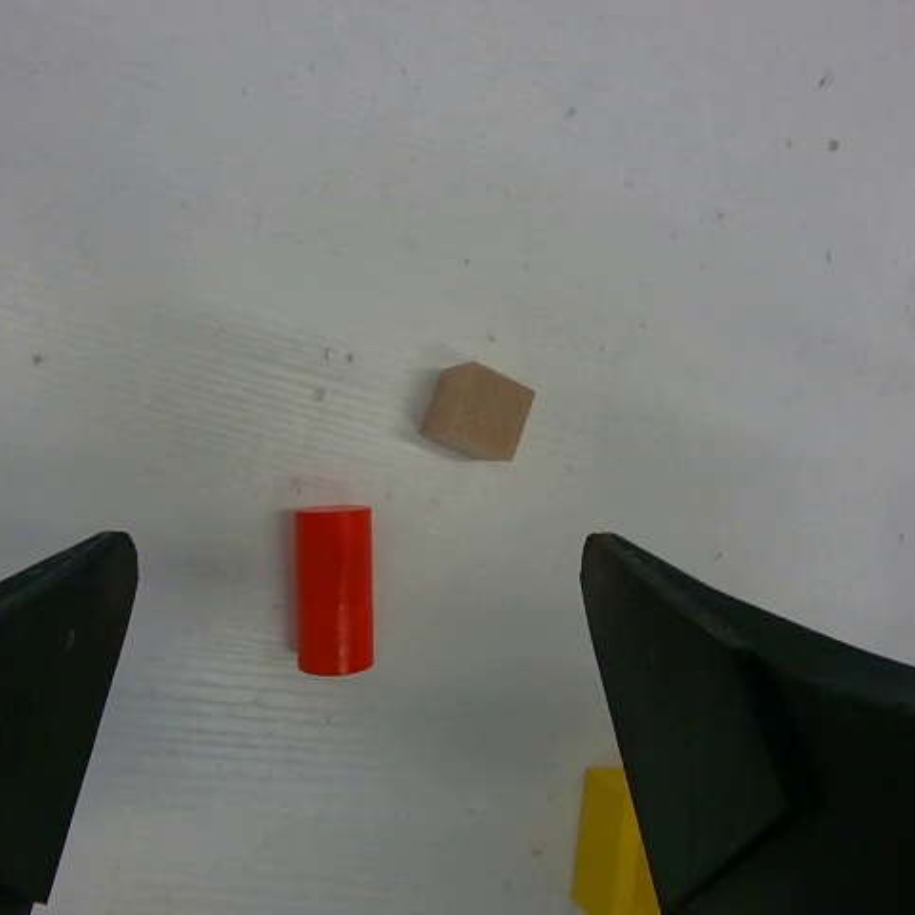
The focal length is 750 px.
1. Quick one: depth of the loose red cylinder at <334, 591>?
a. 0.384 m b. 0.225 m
b.
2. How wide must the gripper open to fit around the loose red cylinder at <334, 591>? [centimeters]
2.4 cm
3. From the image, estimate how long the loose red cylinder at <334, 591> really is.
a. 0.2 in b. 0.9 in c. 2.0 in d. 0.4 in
c.
